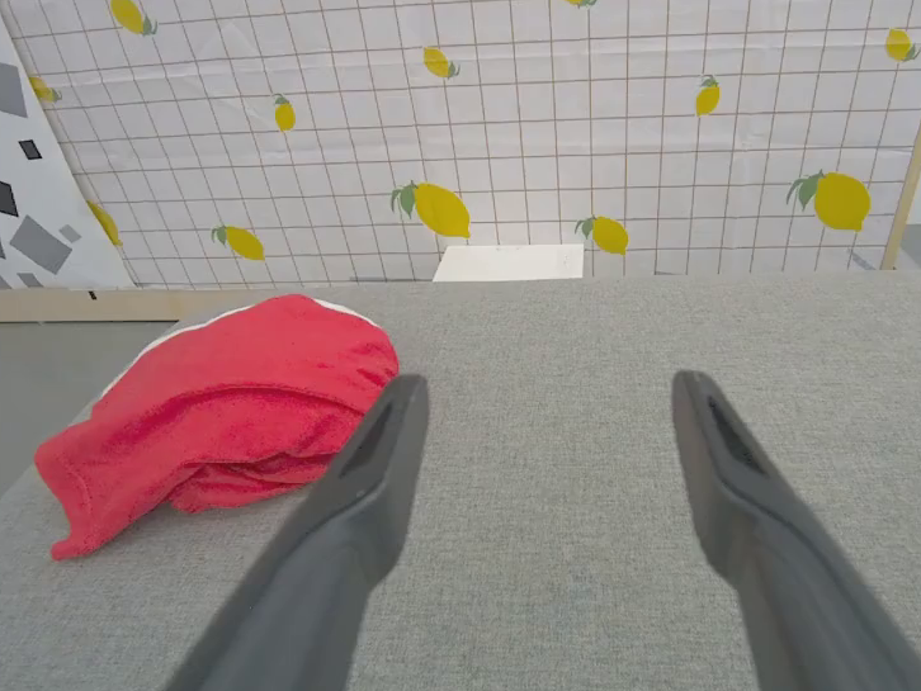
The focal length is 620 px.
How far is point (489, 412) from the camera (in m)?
0.327
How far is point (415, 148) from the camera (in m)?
0.890
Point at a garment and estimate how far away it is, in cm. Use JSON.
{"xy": [221, 424], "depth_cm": 27.0}
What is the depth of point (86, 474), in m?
0.286
